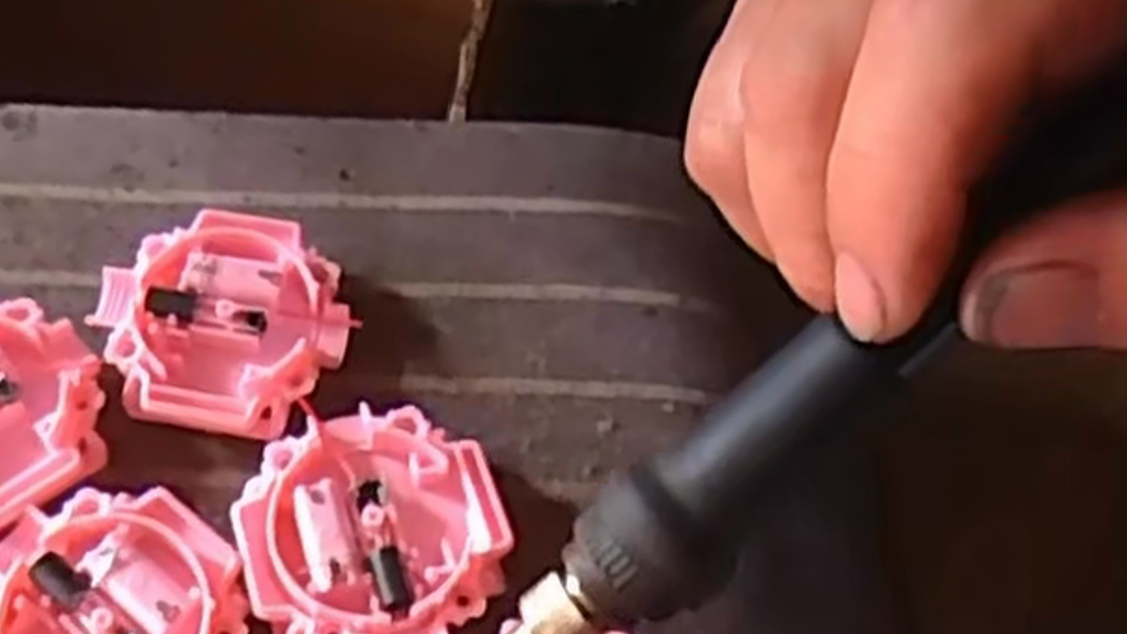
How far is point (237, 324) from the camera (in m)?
0.295
